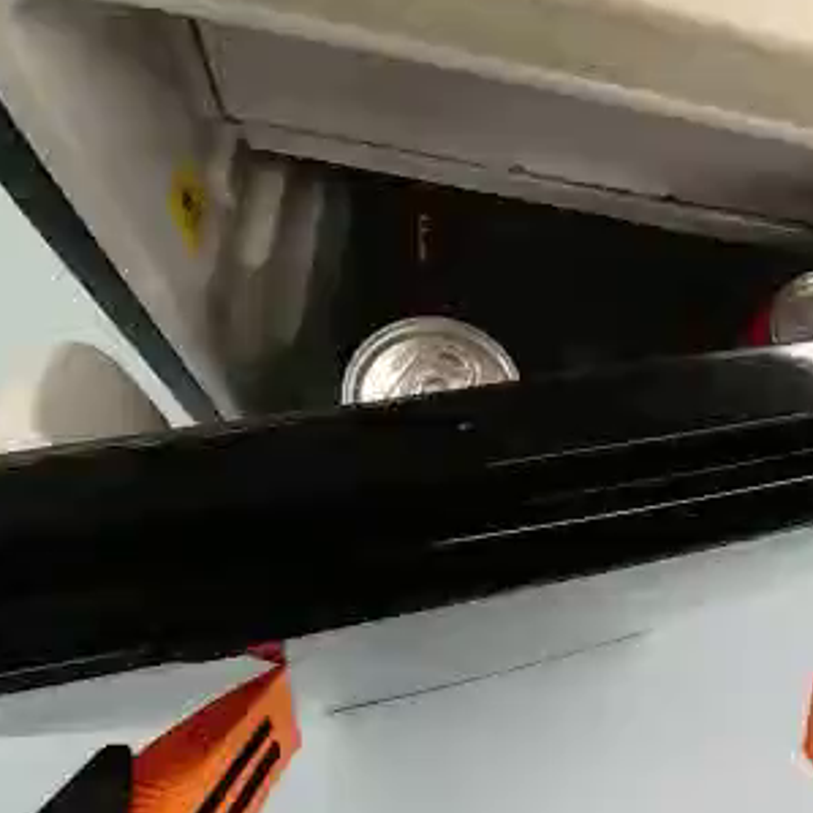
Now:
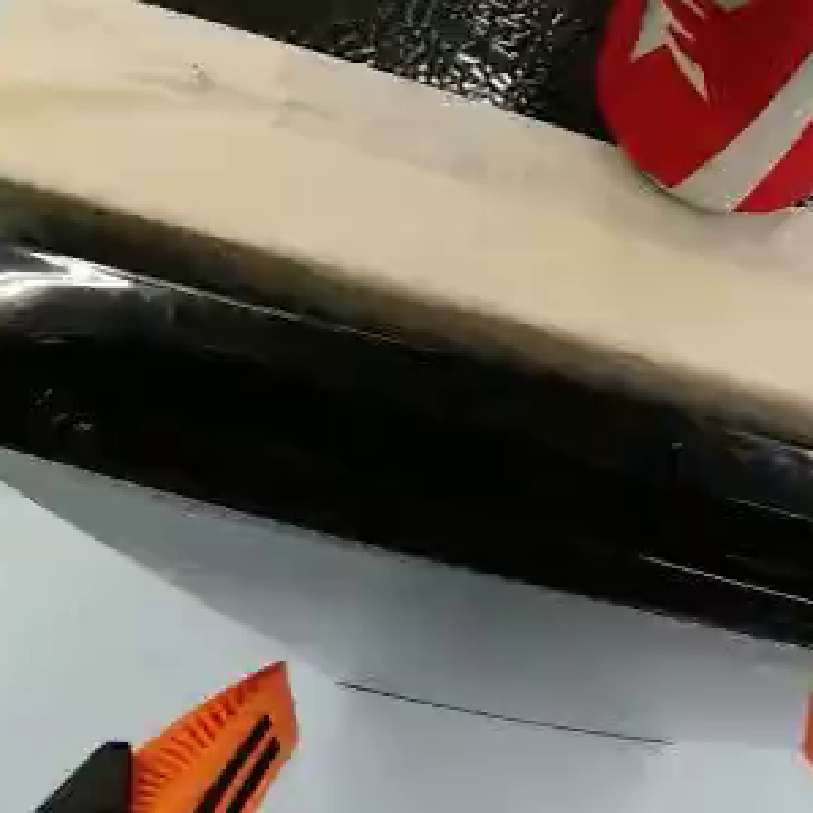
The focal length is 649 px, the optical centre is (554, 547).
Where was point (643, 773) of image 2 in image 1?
[624, 664]
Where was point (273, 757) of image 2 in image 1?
on the gripper
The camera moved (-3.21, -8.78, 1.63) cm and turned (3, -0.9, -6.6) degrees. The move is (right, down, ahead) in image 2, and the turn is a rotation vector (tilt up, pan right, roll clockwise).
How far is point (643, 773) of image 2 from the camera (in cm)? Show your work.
In image 1: (624, 664)
Lens distortion: small
Corrected for the turn = (624, 664) rotated by (-3, 0.9, 6.6) degrees = (619, 708)
Disparity in y = 708 − 773 = -65 px
Pixels from centre = 708 − 547 = 161 px
Depth = (focal length × move down − pixels from centre × move ahead) / disparity = (649 × (-8.78) − 161 × 1.63) / (-65) = (-5698.22 − 262.43) / (-65) = -5960.65 / (-65) = 91.7 cm
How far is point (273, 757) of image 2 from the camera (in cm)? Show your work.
In image 1: it moves with the camera, so can't triangulate
Depth by eye ≈ 16.4 cm
